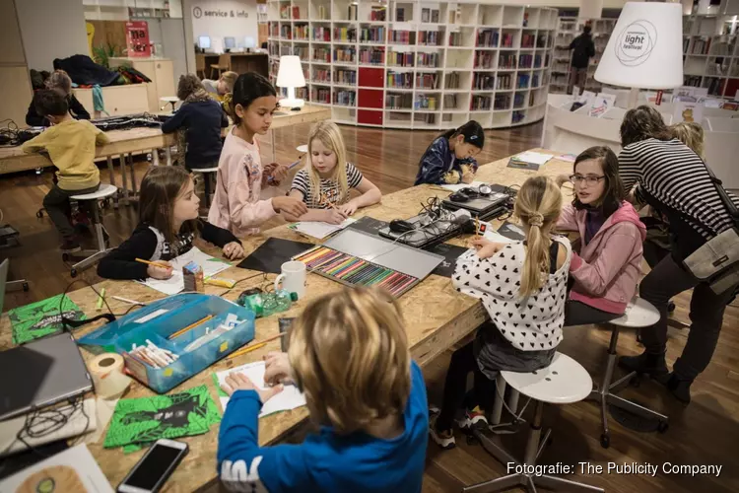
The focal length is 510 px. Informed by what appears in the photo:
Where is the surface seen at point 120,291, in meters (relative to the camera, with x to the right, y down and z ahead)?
(-0.87, 0.16, 1.77)

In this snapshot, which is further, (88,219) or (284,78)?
(284,78)

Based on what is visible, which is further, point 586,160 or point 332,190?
point 332,190

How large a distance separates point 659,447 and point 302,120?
437 centimetres

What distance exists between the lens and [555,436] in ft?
7.77

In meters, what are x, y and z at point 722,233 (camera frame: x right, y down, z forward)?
(1.55, -0.06, 2.24)

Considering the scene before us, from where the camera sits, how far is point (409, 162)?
6992 mm

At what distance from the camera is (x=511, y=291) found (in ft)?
5.98

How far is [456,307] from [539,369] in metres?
0.44

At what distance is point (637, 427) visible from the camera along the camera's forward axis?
2451 millimetres

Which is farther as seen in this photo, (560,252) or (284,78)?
(284,78)

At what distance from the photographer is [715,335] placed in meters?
2.53

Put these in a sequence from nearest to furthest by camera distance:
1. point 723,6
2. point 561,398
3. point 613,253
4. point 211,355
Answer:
point 211,355 → point 561,398 → point 613,253 → point 723,6

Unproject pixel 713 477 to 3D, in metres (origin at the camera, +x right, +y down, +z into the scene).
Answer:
(1.48, 0.99, 2.19)

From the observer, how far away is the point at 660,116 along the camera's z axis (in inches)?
107

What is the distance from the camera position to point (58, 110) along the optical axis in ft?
11.8

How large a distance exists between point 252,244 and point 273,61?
9.31m

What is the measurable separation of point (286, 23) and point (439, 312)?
946 centimetres

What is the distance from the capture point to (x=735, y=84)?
9062mm

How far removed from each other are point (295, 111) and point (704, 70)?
27.6ft

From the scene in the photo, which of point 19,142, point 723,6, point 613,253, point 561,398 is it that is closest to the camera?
point 561,398

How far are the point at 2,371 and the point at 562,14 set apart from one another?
47.4 ft

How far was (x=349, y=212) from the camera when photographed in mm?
2582
